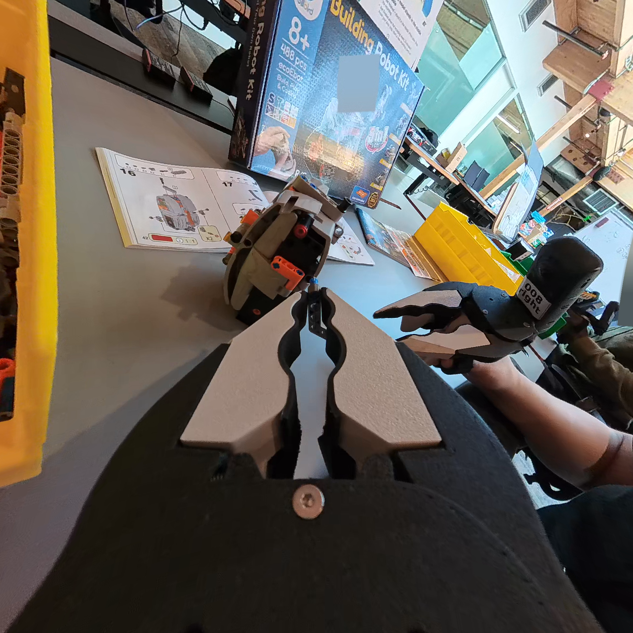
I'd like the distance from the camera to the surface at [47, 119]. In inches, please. 4.2 in
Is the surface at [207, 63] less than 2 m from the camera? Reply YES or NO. NO
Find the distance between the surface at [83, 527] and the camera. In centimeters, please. 5.0 cm
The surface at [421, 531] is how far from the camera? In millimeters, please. 46 mm
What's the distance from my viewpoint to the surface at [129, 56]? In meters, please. 0.395 m
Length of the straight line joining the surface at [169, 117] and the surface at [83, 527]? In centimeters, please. 46.5 cm
